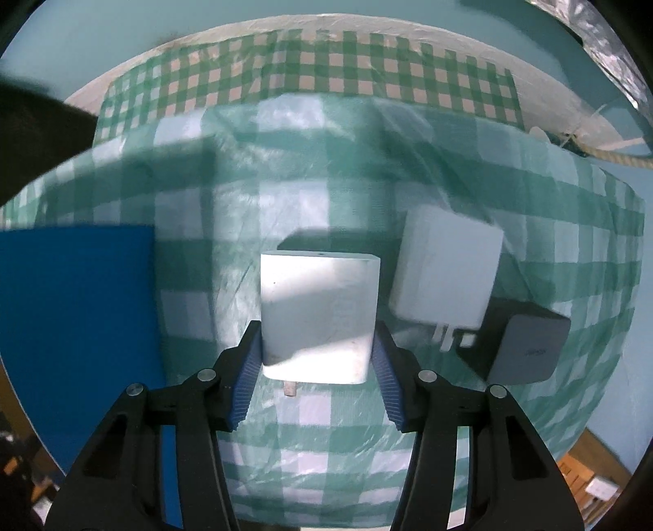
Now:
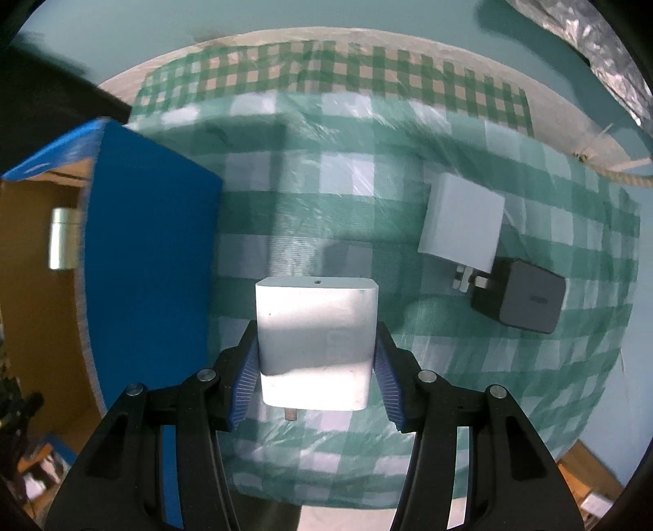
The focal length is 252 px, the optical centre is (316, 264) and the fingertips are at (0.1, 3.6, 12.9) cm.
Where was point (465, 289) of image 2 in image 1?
[448, 347]
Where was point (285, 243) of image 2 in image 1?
[228, 301]
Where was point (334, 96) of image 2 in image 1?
[274, 103]
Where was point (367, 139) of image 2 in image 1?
[317, 159]
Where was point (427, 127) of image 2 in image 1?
[399, 133]
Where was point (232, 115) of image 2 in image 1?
[155, 145]
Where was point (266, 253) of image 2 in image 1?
[210, 312]
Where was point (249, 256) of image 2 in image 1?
[194, 315]
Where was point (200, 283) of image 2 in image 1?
[148, 347]
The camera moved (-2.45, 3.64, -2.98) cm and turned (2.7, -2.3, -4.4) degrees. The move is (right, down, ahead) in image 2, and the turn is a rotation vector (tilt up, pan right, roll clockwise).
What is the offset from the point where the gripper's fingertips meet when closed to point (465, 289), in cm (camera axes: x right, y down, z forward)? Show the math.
Match in image 1: (448, 347)
Lens distortion: too large to triangulate
Estimated depth ≈ 14.2 cm
Right of the camera ≈ 9.6 cm
Down from the camera ≈ 1.6 cm
From the fingertips = (right, down, depth) - fingertips = (9.6, 1.6, 14.2) - (0.1, 3.6, 12.9) = (9.5, -2.0, 1.3) cm
Between the fingers? no
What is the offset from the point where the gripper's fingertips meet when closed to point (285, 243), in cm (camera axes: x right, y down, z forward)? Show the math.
Match in image 1: (228, 301)
Lens distortion: small
With the camera's turn undone = (228, 301) rotated by (-2.7, 2.3, 4.4) degrees = (236, 306)
Parallax in y = 306 - 243 = 63 px
Pixels from centre = 306 - 264 = 42 px
Depth = (focal length × move down - pixels from centre × move ahead) / parallax = (252 × 3.64 - 42 × (-2.98)) / 63 = (917.28 - (-125.16)) / 63 = 1042.44 / 63 = 16.5 cm
Right of the camera = (x - centre x) × depth / focal length = (285 - 316) × 16.5 / 252 = -2.0 cm
Down from the camera = (y - centre y) × depth / focal length = (243 - 264) × 16.5 / 252 = -1.4 cm
From the fingertips = (right, down, depth) - fingertips = (-2.0, -1.4, 16.5) - (0.1, 3.6, 12.9) = (-2.1, -5.0, 3.6) cm
Between the fingers? no
